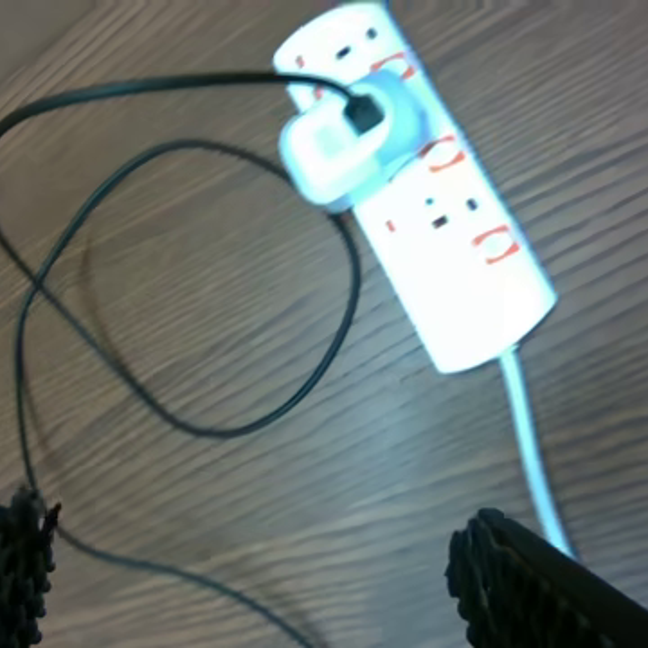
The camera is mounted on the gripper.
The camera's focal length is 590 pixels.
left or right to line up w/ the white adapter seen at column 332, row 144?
Right, as far as I can tell.
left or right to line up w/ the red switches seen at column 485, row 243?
Right, as far as I can tell.
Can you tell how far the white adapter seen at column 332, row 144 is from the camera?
It's roughly 28.8 cm from the lens.
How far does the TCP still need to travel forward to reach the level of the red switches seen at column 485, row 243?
21.0 cm.
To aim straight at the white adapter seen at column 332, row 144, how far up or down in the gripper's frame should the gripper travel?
3.1 cm up relative to the gripper axis.
